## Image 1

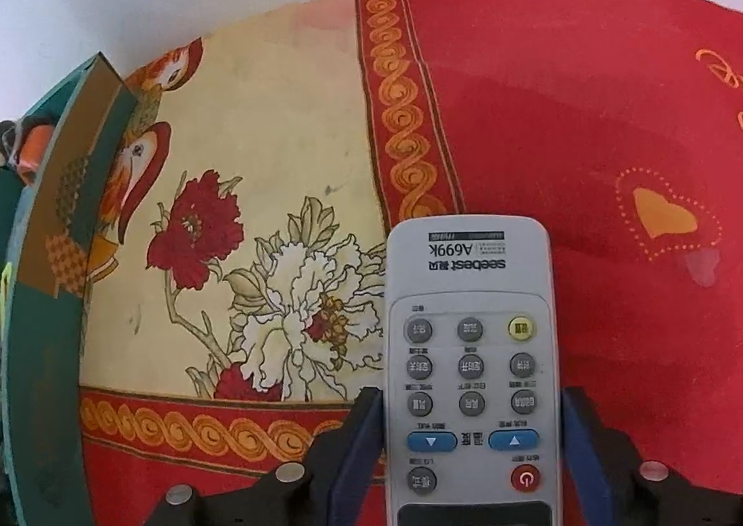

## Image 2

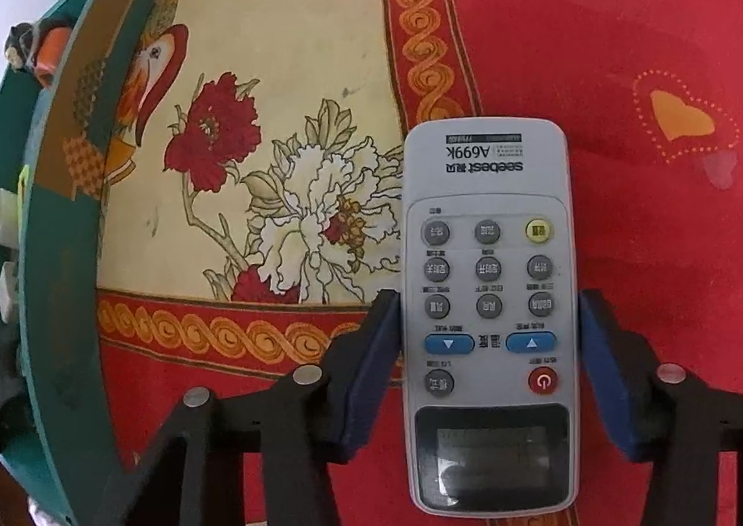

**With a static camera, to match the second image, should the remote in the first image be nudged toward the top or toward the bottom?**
toward the top

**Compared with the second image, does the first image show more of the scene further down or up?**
up

